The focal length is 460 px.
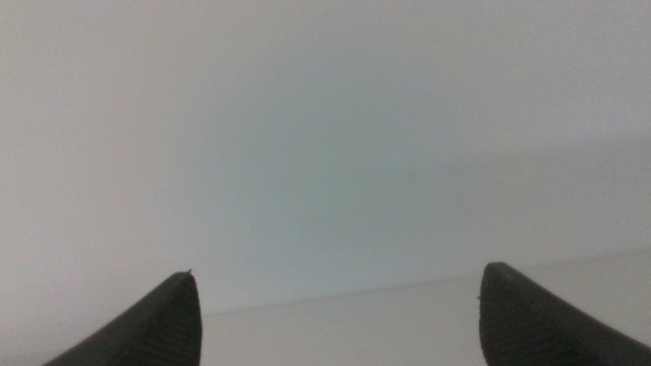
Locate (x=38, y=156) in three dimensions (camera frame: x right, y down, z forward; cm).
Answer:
(-34.8, -3.5, 55.0)

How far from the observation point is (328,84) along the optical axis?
0.56 metres

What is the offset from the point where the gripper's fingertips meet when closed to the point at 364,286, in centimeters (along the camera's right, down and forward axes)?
(4.5, 11.6, 53.9)

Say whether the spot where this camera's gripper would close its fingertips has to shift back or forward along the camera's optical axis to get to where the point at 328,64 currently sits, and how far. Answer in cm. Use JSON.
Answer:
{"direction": "forward", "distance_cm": 42.8}

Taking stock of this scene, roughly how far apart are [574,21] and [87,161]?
23.79 inches

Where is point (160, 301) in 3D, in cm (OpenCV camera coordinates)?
(-3.6, 2.5, 9.9)

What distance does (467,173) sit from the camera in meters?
0.61

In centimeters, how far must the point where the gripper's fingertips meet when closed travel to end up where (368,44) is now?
46.7

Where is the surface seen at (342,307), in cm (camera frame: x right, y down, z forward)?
(1.6, 17.0, 64.1)

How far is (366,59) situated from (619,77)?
1.053ft

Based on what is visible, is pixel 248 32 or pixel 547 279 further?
pixel 547 279

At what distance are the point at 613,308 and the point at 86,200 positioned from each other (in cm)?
66.9

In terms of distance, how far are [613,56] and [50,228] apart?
731 millimetres

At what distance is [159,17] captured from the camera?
1.692 feet

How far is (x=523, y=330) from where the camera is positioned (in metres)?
0.10

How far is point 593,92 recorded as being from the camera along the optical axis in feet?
1.91

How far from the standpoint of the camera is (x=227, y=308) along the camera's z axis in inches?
25.55

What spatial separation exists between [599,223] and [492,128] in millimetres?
230

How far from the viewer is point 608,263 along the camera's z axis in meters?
0.67

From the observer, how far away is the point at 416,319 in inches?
23.54

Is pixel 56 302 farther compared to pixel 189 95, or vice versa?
pixel 56 302

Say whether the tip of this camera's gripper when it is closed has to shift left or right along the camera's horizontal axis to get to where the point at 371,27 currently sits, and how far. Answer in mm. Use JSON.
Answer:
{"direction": "right", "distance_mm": 44}

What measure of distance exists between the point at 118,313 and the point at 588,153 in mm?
669

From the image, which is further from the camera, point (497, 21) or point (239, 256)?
point (239, 256)

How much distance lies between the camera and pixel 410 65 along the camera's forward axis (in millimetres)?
553
